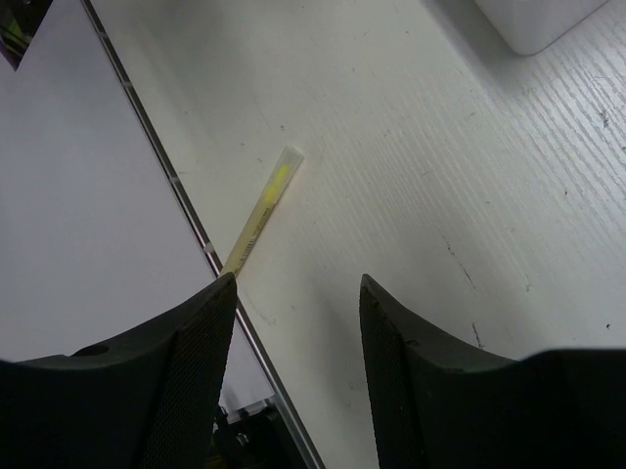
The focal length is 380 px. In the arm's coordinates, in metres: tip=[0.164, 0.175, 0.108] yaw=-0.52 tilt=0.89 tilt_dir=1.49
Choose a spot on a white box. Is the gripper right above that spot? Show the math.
White box: at (529, 24)
Where the gripper would land: (377, 252)
Error right in the picture ≈ 0.075 m
Error up in the picture ≈ 0.114 m
Picture right, in the arm's axes = (cos(yaw), sin(yaw)) = (cos(-0.52), sin(-0.52)) = (0.868, -0.497)
Picture up, in the arm's axes = (-sin(yaw), cos(yaw)) = (0.497, 0.868)
Move = error right · picture right + error up · picture up = 0.075 · (0.868, -0.497) + 0.114 · (0.497, 0.868) = (0.122, 0.062) m
Goal = tip + move = (0.164, 0.175) + (0.122, 0.062) = (0.286, 0.237) m
Distance to move = √(0.122² + 0.062²) = 0.137 m
Lined up (within 0.02 m)? 0.137 ≥ 0.02, so no
